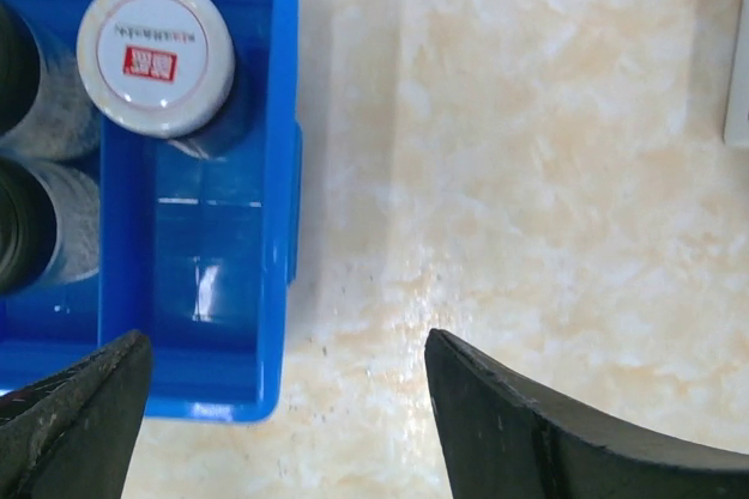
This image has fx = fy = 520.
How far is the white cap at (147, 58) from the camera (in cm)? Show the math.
Real size ≈ 6.1 cm
Opposite edges: (78, 58), (234, 58)
Size in the image = 234 − 78 = 156 px
Distance = focal length × real size / size in the image = 520 × 6.1 / 156 = 20.3 cm
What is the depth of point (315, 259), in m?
0.311
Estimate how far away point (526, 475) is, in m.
0.085
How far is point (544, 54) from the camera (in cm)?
29.6
